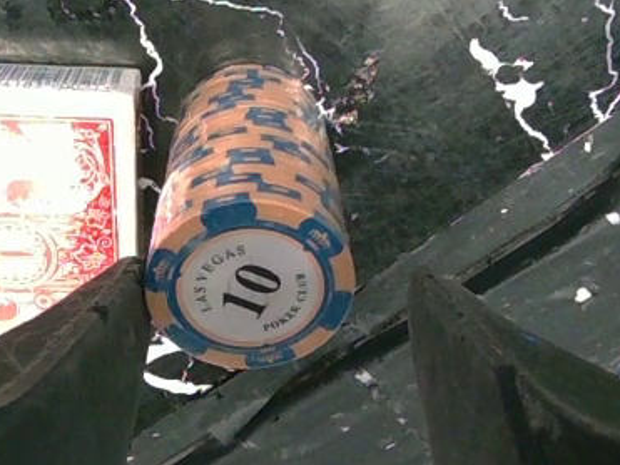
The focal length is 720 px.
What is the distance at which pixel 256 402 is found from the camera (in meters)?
0.260

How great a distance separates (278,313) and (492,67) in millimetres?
94

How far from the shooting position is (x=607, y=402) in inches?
3.17

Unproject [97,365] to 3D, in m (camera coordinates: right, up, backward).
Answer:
(-0.032, -0.020, -0.108)

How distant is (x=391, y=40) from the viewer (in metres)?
0.183

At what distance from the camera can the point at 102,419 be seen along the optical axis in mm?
110

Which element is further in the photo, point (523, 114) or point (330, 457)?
point (330, 457)

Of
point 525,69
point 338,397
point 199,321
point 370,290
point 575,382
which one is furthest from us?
point 338,397

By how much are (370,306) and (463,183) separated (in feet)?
0.171

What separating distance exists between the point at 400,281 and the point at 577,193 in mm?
61

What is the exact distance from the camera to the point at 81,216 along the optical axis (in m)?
0.181

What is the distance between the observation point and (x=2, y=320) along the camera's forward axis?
0.645 feet

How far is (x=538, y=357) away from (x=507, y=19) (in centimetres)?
11.3

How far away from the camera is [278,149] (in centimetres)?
14.4

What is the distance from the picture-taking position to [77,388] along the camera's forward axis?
0.098 metres

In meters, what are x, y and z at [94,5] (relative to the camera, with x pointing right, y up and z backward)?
(-0.052, 0.055, -0.170)

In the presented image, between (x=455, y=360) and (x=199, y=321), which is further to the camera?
(x=199, y=321)

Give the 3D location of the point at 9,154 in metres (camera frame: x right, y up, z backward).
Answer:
(-0.072, 0.019, -0.169)

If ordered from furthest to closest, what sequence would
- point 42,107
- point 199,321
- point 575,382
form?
point 42,107 → point 199,321 → point 575,382

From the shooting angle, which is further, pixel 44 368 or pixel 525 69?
pixel 525 69

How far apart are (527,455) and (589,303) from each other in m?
0.182

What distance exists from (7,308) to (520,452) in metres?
0.155

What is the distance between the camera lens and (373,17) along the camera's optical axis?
0.179m
